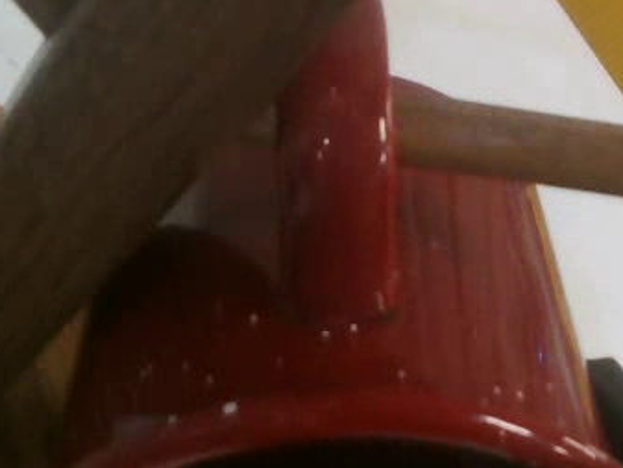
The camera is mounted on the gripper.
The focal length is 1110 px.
nearest to cam (the spot at pixel [350, 202]|the spot at pixel [61, 180]) = the spot at pixel [350, 202]
the spot at pixel [235, 23] depth from viewpoint = 0.126 m
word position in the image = not in view
